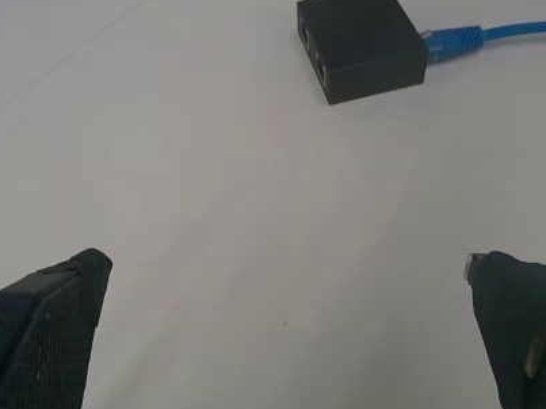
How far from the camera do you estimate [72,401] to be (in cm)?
8.1

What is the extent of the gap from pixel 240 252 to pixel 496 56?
0.144 metres

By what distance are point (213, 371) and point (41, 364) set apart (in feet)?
0.340

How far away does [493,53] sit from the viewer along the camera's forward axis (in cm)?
24.3

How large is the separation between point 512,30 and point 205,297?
177 millimetres

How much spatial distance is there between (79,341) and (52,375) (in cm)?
1.2

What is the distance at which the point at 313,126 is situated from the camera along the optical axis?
233 millimetres

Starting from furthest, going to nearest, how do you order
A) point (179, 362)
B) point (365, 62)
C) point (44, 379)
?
point (365, 62) → point (179, 362) → point (44, 379)

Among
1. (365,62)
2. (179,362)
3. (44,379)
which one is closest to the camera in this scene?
(44,379)

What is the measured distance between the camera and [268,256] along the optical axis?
7.75 inches

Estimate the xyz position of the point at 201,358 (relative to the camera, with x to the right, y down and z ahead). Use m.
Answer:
(-0.023, 0.050, 0.172)

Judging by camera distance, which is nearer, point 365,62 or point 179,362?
point 179,362

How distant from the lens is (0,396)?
5.9cm

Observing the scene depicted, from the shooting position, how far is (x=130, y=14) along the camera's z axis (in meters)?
0.306

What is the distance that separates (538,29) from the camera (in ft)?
0.788

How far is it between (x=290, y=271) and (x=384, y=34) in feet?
0.371

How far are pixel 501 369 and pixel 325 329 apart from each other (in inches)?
3.45

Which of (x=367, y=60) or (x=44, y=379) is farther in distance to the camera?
(x=367, y=60)

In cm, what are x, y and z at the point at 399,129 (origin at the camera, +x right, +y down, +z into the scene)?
(5.2, -3.1, 22.6)

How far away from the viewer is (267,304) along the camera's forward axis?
7.25 inches

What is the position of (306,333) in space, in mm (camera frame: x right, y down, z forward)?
(11, 42, 172)

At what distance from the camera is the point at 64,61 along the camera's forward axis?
0.287m
